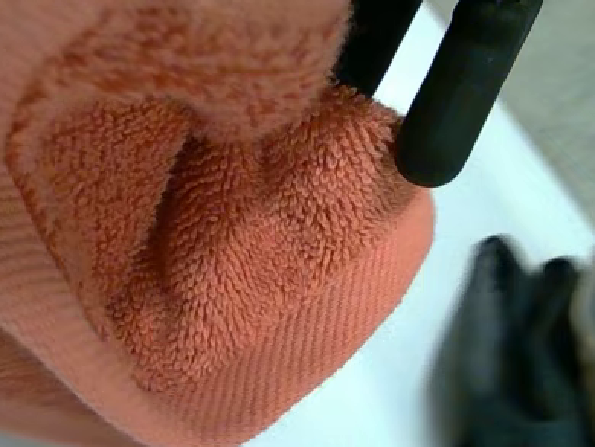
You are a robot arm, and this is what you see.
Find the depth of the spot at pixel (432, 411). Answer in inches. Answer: 11.1 in
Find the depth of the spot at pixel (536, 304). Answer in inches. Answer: 13.2 in
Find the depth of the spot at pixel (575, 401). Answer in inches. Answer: 9.6 in
